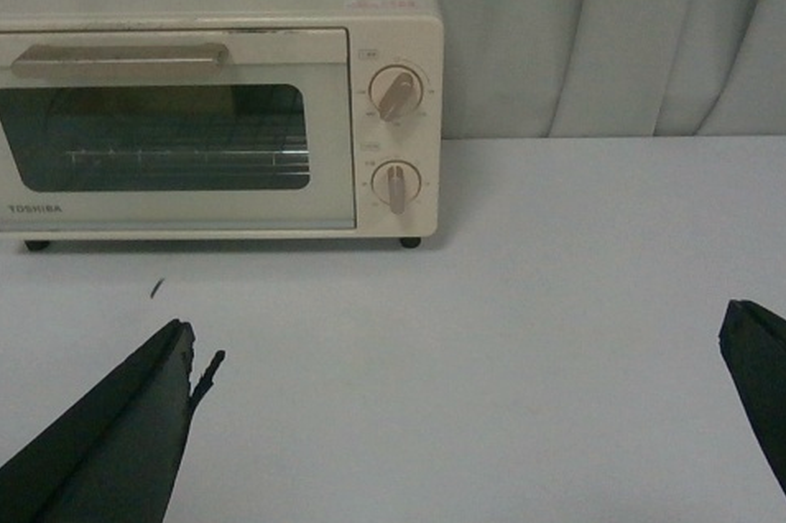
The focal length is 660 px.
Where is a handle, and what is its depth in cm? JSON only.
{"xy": [43, 61], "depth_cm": 40.4}
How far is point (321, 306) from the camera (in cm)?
48.6
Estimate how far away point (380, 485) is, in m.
0.36
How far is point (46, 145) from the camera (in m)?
0.46
